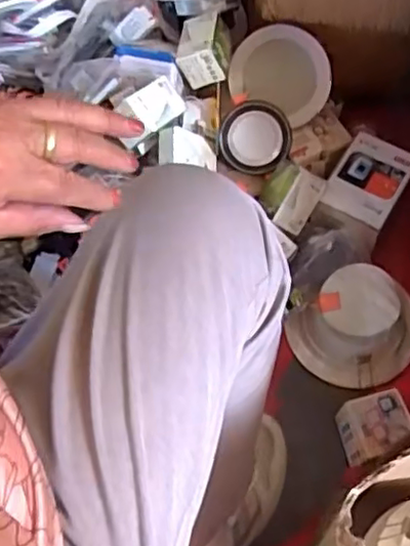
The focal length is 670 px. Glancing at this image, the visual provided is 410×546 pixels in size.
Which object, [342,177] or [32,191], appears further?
[342,177]

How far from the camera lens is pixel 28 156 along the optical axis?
350 mm

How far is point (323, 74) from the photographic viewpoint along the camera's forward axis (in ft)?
2.955

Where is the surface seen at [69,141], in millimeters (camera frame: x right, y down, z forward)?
(-73, -72, 366)

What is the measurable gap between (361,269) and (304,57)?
307 millimetres

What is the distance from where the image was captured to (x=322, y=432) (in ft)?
2.677

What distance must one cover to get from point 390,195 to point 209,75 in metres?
0.281

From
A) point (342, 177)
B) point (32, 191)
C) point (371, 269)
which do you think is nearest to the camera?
point (32, 191)

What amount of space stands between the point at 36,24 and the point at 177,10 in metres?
0.201

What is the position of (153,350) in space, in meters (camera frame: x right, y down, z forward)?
(-0.030, 0.046, 0.406)

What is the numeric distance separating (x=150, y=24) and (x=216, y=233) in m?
0.552

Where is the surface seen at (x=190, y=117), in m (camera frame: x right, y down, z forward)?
(-0.017, -0.196, 0.835)

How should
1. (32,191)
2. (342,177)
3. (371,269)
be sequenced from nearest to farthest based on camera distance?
(32,191) → (371,269) → (342,177)

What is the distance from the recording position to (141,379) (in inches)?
15.76

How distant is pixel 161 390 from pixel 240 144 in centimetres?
51.7

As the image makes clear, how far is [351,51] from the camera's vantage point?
846 millimetres

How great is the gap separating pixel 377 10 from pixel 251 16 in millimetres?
174

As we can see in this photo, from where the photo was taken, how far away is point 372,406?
767mm

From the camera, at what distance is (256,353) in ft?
1.627

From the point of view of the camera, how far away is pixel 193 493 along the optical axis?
0.419 metres

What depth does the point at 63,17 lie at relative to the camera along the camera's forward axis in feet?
3.000
